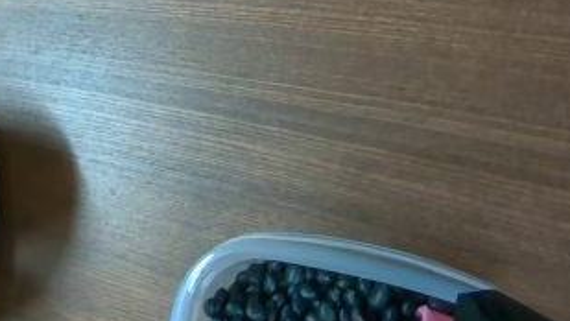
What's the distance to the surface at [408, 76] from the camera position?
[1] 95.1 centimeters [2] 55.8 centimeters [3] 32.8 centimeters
3
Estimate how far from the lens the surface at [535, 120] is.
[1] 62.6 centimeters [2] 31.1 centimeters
2
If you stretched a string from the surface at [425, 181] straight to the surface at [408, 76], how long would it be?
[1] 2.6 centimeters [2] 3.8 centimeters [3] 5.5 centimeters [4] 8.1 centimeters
3
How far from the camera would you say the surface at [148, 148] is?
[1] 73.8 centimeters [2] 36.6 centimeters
2
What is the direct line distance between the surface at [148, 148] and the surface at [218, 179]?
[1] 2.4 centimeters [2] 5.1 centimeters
2
